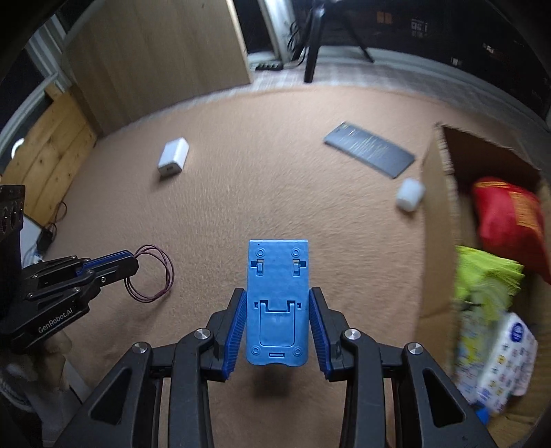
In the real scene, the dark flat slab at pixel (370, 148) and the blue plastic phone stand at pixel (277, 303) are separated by 19.6 centimeters, point to point.
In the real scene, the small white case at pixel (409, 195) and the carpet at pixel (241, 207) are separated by 16.7 centimeters, point to point.
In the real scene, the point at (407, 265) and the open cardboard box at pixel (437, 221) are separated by 4.6 centimeters, point to point.
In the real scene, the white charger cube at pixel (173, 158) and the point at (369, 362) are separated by 30.1 centimeters, point to point.
